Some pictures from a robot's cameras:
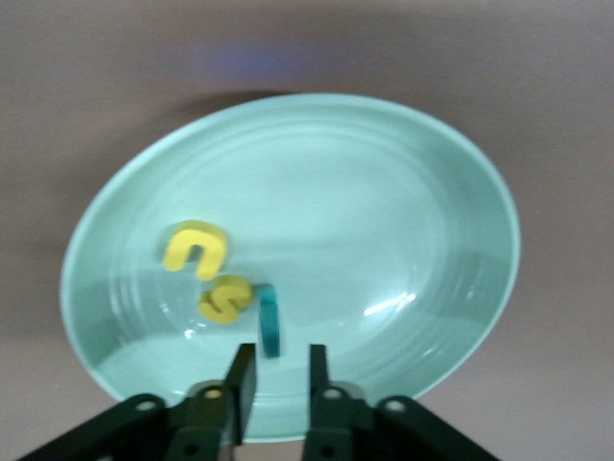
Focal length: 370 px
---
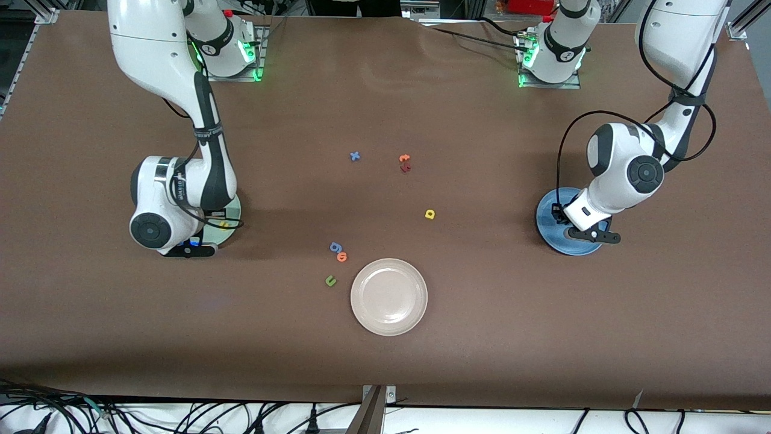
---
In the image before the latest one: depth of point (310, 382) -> 128 millimeters.
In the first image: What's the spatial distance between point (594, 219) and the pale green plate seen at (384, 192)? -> 132 millimeters.
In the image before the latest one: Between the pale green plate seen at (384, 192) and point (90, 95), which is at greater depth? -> The pale green plate seen at (384, 192).
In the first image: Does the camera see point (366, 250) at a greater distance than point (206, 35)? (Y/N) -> Y.
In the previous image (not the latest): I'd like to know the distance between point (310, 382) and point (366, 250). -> 73 millimeters.
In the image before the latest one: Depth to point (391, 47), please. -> 139 millimeters.
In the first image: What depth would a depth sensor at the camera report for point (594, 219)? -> 204 millimeters.
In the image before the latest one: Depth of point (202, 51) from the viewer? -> 129 millimeters.
